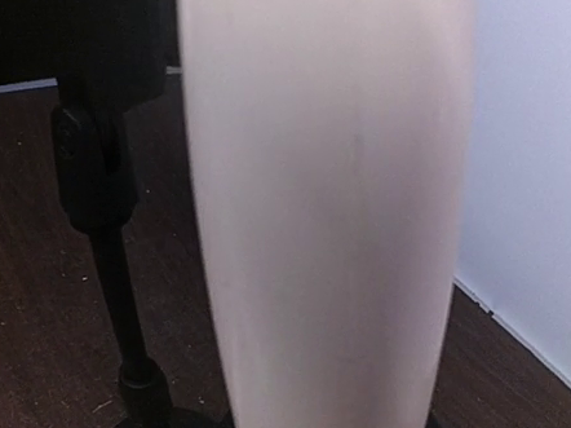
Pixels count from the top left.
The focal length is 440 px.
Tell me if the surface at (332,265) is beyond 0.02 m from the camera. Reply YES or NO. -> YES
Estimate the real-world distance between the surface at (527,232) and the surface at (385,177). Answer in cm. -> approx. 57.2 cm
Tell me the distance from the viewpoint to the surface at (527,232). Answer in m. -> approx. 0.518 m
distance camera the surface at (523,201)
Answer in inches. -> approx. 20.2 in
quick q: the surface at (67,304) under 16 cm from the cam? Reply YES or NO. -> NO
